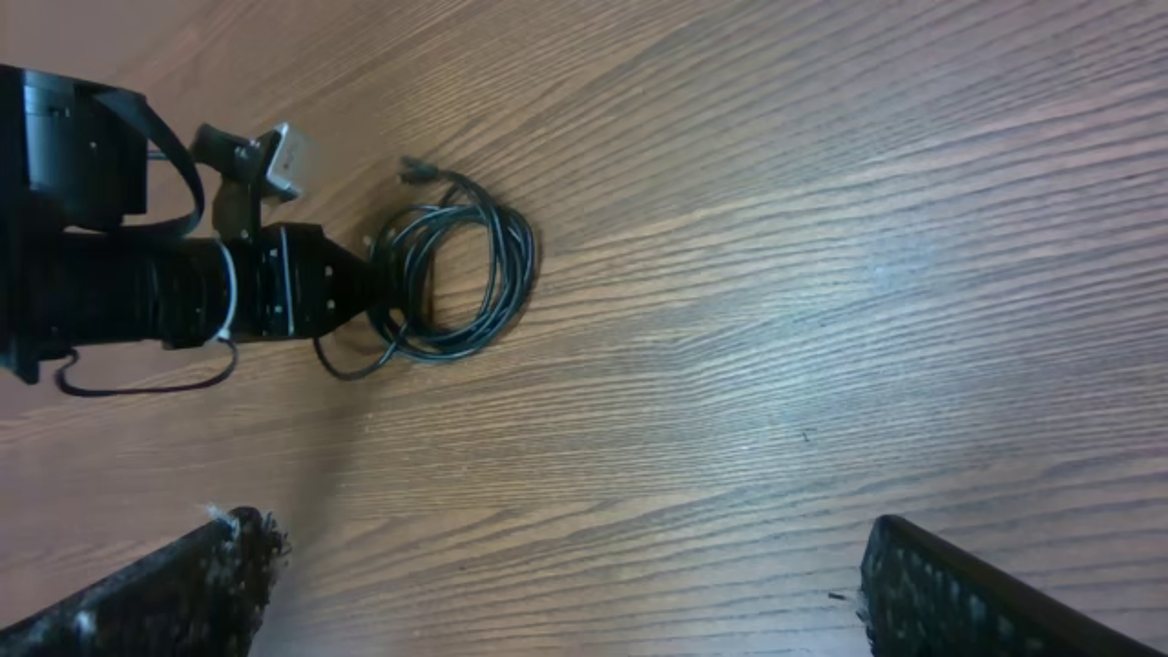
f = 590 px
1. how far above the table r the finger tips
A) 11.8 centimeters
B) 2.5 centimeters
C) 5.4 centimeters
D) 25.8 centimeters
D
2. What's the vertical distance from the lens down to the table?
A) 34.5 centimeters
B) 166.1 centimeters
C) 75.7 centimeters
A
